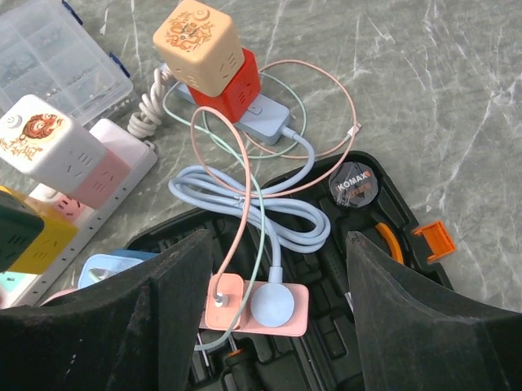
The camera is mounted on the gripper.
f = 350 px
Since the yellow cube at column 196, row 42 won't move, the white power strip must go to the right in the image to meet it.
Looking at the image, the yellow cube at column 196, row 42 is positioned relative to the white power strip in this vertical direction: up.
